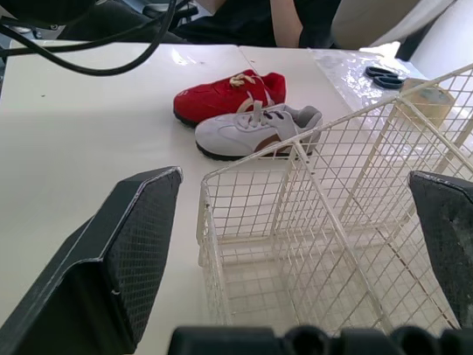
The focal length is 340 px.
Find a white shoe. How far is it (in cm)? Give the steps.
Position in the image: (227, 136)
Edge pixels: (199, 148), (312, 106)
Apparent size = sqrt((312 - 199)**2 + (148 - 106)**2) = 121 px
Real size ~ 15.0 cm
Depth = focal length * real size / apparent size = 340 * 15.0 / 121 = 42.1 cm
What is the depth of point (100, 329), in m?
0.06
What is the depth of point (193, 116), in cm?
44.5
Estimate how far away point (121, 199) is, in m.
0.07
